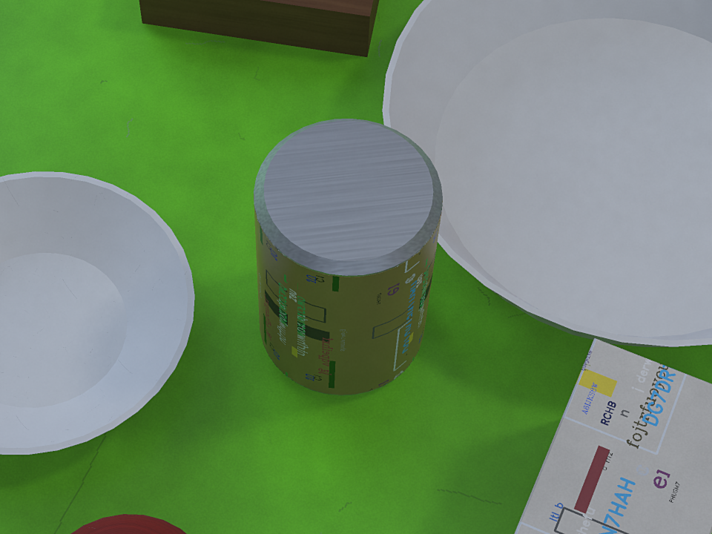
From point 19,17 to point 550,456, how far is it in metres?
0.371

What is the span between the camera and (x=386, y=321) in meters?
0.612

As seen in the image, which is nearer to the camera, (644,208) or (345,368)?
(345,368)

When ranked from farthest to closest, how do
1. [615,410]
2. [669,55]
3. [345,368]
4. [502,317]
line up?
[669,55] → [502,317] → [345,368] → [615,410]

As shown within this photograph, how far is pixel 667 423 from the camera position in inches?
22.90

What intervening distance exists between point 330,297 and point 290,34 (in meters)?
0.214

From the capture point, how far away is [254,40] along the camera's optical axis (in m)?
0.767

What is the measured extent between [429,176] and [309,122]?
16.1cm

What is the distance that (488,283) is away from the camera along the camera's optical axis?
2.116ft

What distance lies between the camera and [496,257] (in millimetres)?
700

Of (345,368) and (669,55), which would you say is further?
(669,55)

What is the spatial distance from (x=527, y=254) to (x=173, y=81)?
0.646ft

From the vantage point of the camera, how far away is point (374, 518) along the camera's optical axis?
636mm

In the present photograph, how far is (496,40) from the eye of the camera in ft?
2.501

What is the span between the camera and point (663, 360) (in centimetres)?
67.9

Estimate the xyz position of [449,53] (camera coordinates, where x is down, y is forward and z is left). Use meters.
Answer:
(-0.105, 0.742, -0.046)

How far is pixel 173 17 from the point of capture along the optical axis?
762mm

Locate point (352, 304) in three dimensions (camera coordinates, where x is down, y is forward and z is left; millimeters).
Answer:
(15, 592, 1)

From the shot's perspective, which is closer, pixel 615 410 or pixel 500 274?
pixel 615 410

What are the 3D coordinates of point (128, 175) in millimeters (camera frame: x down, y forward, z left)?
(-44, 722, 108)

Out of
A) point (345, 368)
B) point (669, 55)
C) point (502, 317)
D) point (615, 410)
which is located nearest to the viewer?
point (615, 410)

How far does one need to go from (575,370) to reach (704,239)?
9.4cm

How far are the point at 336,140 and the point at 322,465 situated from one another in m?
0.143
